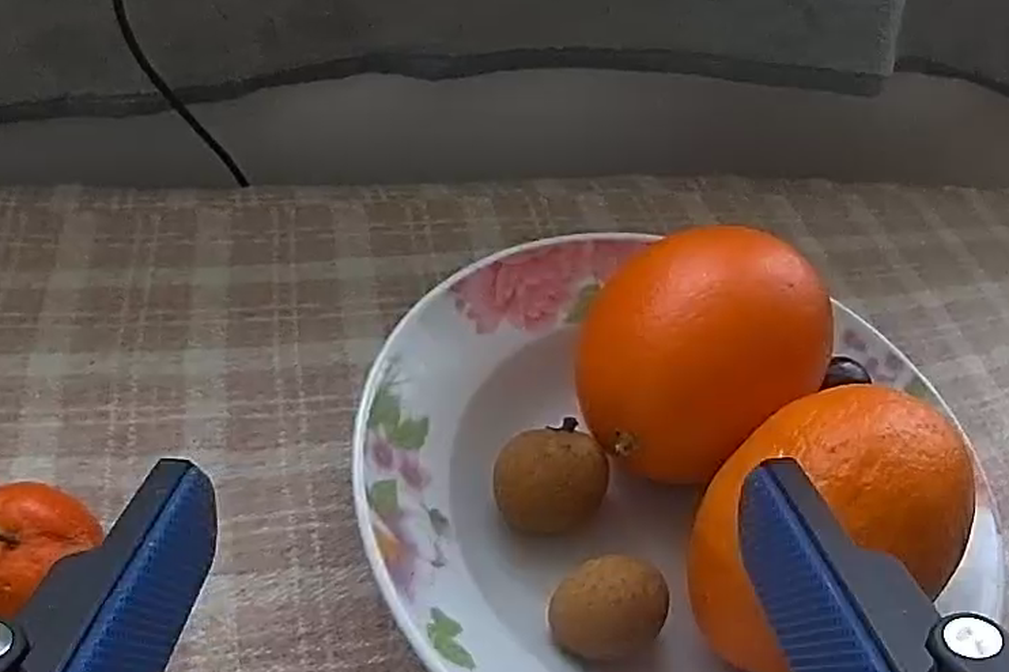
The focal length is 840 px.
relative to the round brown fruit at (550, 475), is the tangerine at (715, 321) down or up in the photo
up
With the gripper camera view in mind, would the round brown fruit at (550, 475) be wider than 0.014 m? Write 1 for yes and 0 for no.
1
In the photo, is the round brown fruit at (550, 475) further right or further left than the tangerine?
left
